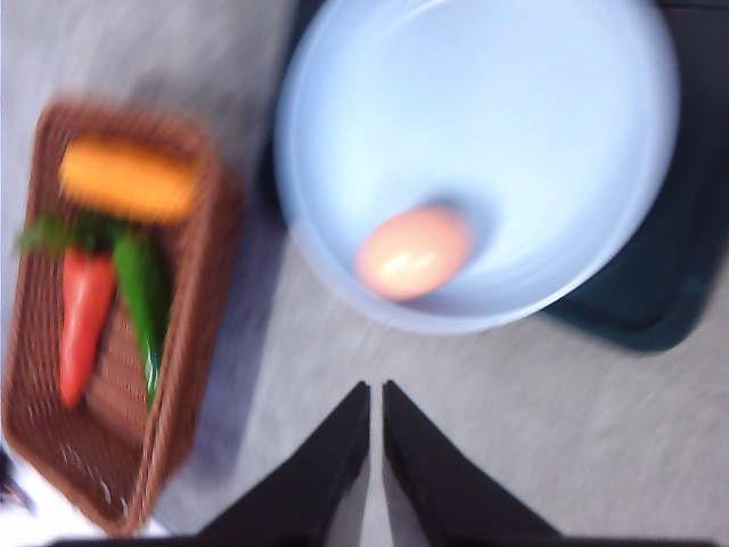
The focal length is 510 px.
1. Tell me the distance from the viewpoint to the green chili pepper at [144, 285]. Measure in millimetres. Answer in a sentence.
It's roughly 374 millimetres from the lens.
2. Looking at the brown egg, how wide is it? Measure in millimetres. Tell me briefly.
Somewhere near 41 millimetres.
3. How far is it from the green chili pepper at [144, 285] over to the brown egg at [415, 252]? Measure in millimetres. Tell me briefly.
About 228 millimetres.
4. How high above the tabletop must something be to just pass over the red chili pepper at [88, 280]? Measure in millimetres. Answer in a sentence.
Its top is 44 millimetres up.
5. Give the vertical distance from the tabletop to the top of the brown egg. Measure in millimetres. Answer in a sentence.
Its top is 48 millimetres up.
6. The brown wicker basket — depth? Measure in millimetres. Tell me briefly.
Estimated at 415 millimetres.
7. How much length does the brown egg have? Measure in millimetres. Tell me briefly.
Somewhere around 59 millimetres.
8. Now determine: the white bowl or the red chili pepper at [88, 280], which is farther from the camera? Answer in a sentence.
That's the red chili pepper.
